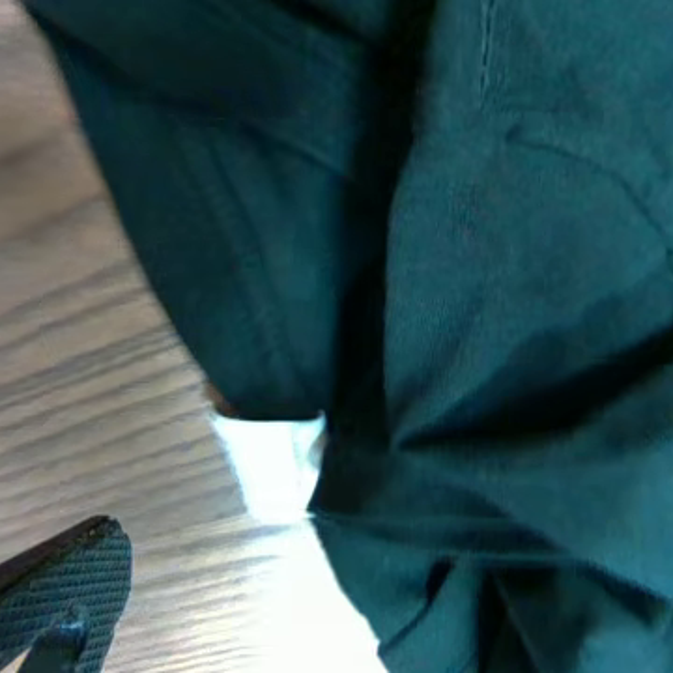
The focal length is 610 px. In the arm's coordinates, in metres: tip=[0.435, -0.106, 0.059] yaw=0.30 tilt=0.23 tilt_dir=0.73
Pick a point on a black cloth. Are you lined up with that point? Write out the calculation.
Black cloth: pixel (591, 236)
Spot straight below the gripper: (372, 403)
Error right in the picture ≈ 0.052 m
Error up in the picture ≈ 0.037 m
Picture right, in the arm's axes = (cos(yaw), sin(yaw)) = (cos(0.30), sin(0.30)) = (0.955, 0.296)
Picture up, in the arm's axes = (-sin(yaw), cos(yaw)) = (-0.296, 0.955)
Move = error right × picture right + error up × picture up = 0.052 × (0.955, 0.296) + 0.037 × (-0.296, 0.955) = (0.039, 0.051) m
New position = tip + move = (0.435, -0.106) + (0.039, 0.051) = (0.474, -0.055) m
Distance to move = √(0.039² + 0.051²) = 0.064 m
Lined up (within 0.02 m)? 0.064 ≥ 0.02, so no
